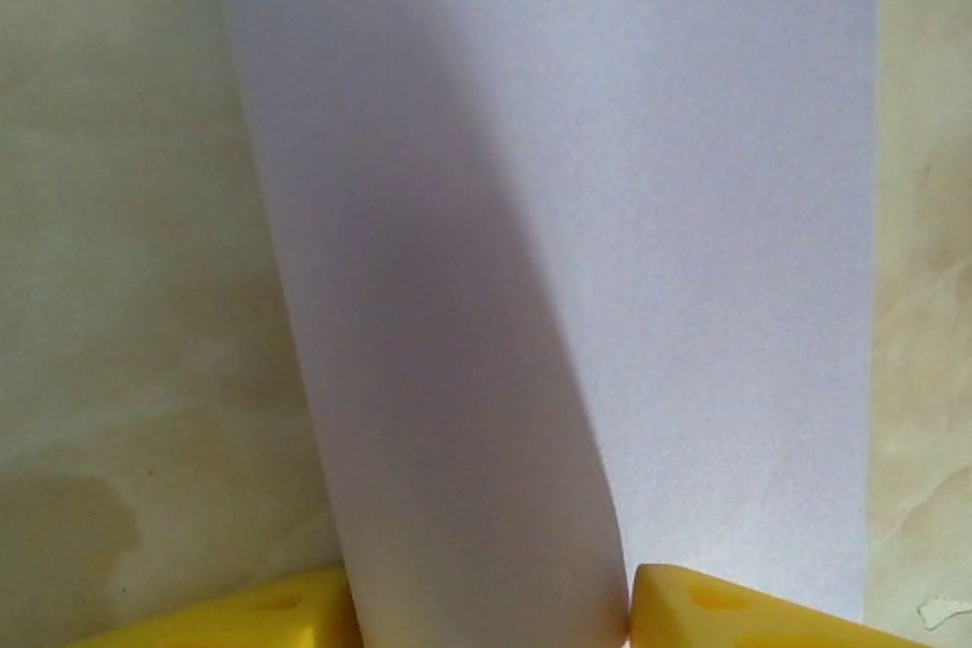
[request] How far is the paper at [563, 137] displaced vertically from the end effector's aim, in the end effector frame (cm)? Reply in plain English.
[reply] The gripper-frame vertical offset from the gripper line to the paper comes out to 5.6 centimetres up.
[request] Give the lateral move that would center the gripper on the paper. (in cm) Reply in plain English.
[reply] In the left-right direction, the paper is displaced from the claw by 0.8 centimetres right.
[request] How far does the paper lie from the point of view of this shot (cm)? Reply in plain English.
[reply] In camera coordinates, the paper has a depth of 8.7 centimetres.
